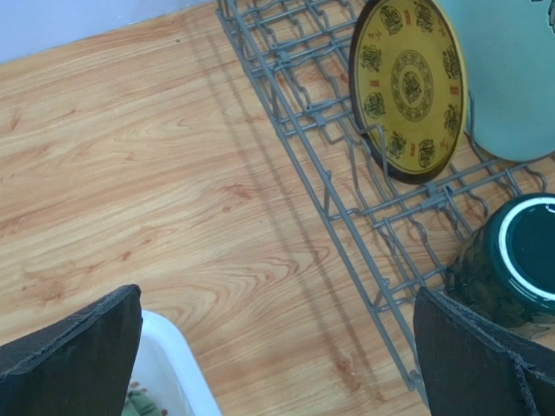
- Going sideways, which direction moves the gripper away from the pale green plate near (x=528, y=58): right or left?
- Left
- What's the sideways direction that gets the gripper clear of the yellow patterned plate near (x=411, y=80)?
- Left
- In terms of the image's left and right, which way does the dark teal mug near (x=547, y=259) go to reach the yellow patterned plate near (x=411, y=80)?
- Left
- Take the yellow patterned plate near (x=411, y=80) as the reference point: in the frame, is the dark teal mug near (x=547, y=259) up or down from it?
- Down
